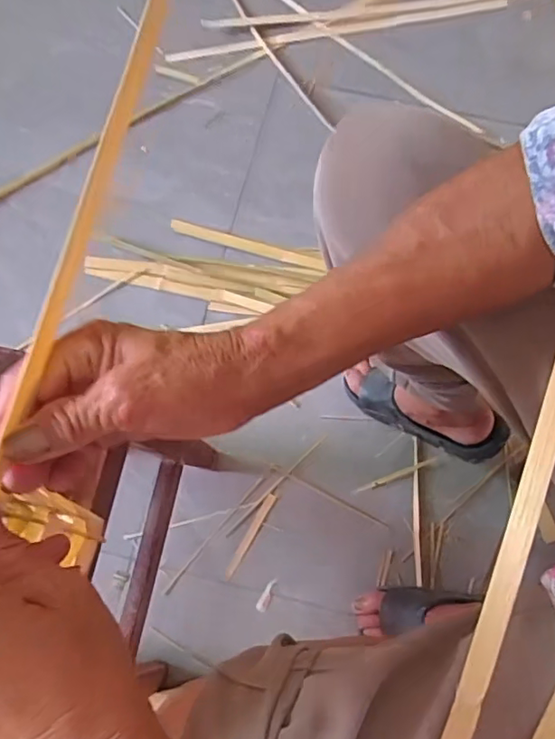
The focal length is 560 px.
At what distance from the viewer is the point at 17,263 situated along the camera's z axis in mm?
948

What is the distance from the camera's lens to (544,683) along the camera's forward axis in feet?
1.07

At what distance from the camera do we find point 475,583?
27.39 inches

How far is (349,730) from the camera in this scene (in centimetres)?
29.8

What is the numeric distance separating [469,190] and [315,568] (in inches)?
22.64

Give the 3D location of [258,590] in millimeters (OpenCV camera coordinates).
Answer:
(-20, 312, 728)

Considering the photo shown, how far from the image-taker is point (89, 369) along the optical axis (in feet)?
0.96

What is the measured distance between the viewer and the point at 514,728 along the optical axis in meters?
0.31

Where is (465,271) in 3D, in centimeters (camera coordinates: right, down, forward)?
(10.0, -4.5, 29.1)

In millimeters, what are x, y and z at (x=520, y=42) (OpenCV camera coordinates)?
(414, -523, 978)

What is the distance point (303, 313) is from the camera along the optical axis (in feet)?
0.96

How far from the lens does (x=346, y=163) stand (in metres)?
0.35

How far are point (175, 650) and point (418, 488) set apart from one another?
397mm

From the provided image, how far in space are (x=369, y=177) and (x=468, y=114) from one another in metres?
0.73

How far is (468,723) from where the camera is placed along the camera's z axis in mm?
273

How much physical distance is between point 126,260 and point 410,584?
63.2 cm
